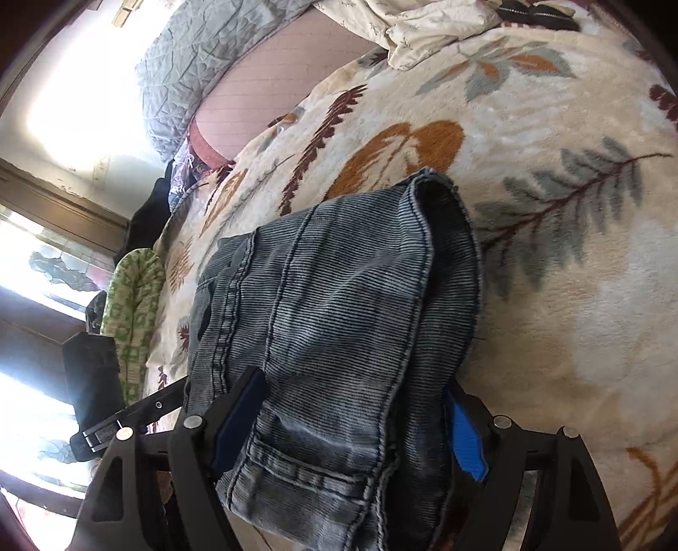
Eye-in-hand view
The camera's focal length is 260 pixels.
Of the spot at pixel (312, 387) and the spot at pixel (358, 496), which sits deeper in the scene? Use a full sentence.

Measured from the camera, the farther of the spot at pixel (312, 387) and the spot at pixel (358, 496) is the spot at pixel (312, 387).

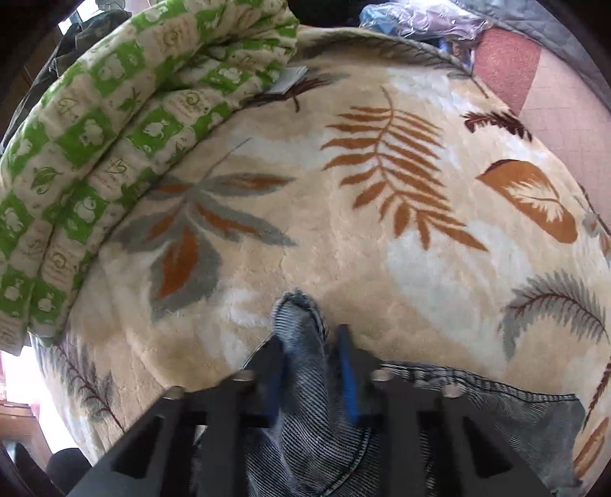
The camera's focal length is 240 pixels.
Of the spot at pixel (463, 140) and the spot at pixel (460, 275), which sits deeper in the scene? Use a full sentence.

Measured from the camera, the farther of the spot at pixel (463, 140) and the spot at pixel (460, 275) is the spot at pixel (463, 140).

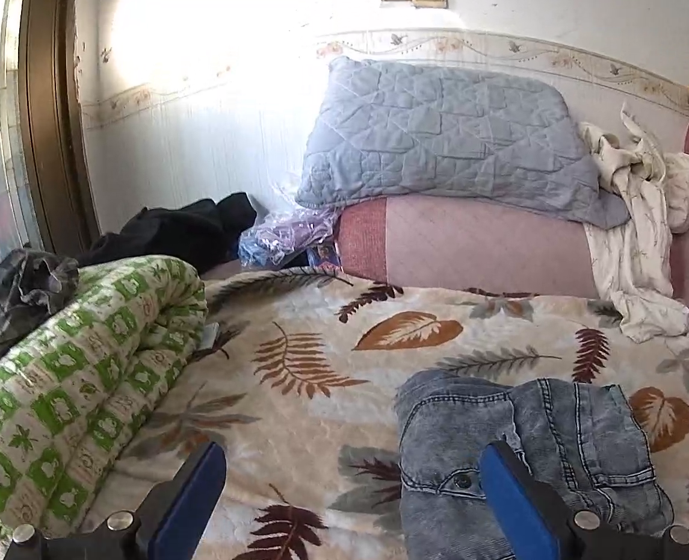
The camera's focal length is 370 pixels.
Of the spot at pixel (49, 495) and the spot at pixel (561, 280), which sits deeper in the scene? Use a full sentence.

Measured from the camera, the farther of the spot at pixel (49, 495) and the spot at pixel (561, 280) is the spot at pixel (561, 280).

